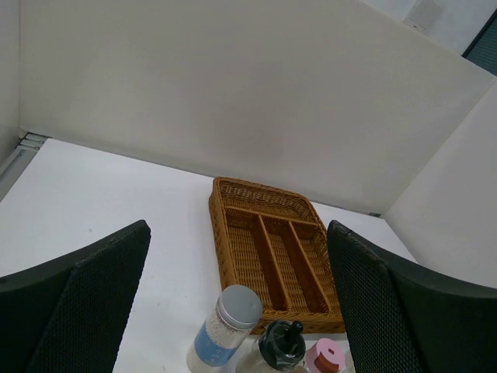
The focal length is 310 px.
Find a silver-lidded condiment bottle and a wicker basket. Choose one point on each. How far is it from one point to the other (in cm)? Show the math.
Silver-lidded condiment bottle: pixel (237, 312), depth ≈ 37.2 cm
Wicker basket: pixel (292, 268), depth ≈ 68.9 cm
Offset in the image plane ≈ 11.6 cm
Depth offset = 68.9 − 37.2 = 31.7 cm
Straight-line distance = √(offset in the image plane² + depth offset²) = √(11.6² + 31.7²) = 33.8 cm
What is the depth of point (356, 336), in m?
0.106
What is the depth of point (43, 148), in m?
0.684
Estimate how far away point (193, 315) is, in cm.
50.9
